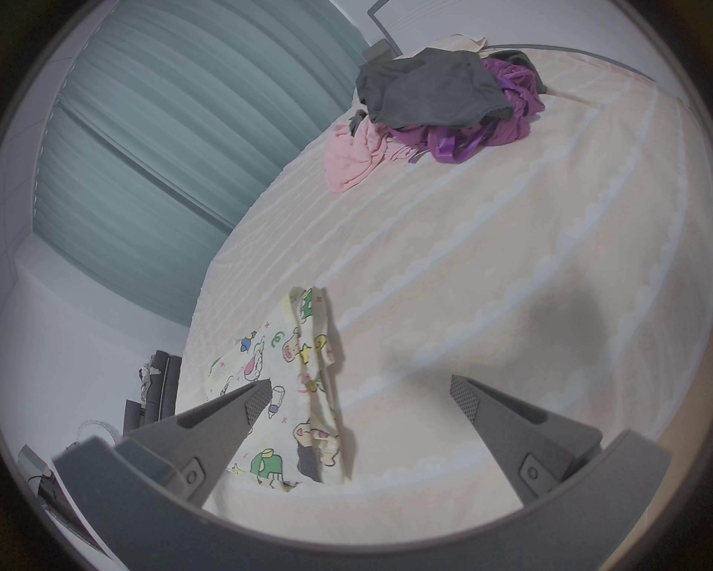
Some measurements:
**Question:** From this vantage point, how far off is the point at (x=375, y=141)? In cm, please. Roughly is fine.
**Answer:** 31 cm from the camera.

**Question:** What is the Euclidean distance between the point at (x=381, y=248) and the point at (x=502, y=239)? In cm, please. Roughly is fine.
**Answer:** My estimate is 13 cm.

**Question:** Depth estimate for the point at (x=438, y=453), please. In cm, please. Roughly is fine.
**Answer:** Roughly 10 cm.

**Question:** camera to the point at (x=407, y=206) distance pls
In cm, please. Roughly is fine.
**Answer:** That's 22 cm.

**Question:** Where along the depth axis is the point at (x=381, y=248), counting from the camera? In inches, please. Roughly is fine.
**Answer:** I'd estimate 9 in.

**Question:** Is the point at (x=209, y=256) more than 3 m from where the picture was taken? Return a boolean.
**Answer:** false

